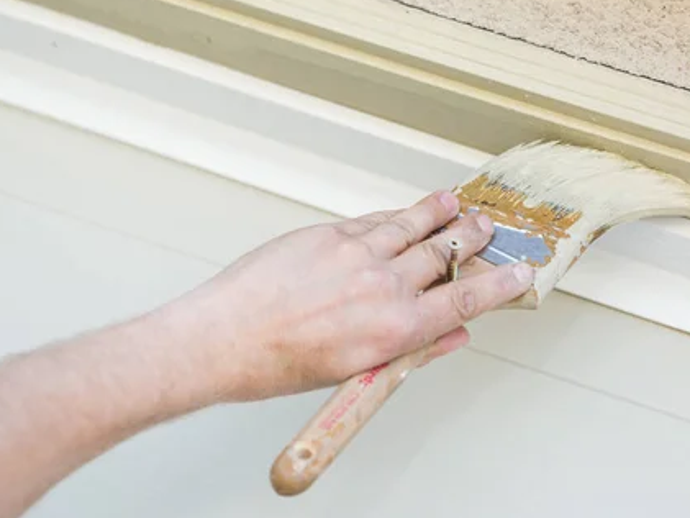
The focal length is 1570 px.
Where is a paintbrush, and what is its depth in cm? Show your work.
Position in the image: (523, 230)
Edges: (271, 472), (625, 158)
Apparent size = √((625 − 271)² + (472 − 158)²) = 473 px
Physical size ≈ 24.0 cm
Distance = focal length × physical size / apparent size = 1570 × 24.0 / 473 = 79.7 cm
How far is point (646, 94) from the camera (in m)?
0.827
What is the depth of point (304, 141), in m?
0.917
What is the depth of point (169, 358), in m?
0.731
